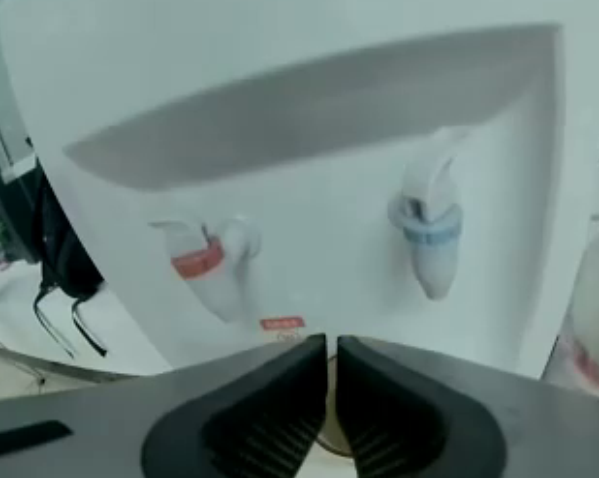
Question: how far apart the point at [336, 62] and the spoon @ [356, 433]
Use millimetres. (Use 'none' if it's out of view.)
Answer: none

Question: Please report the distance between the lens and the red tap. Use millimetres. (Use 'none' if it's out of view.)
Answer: 131 millimetres

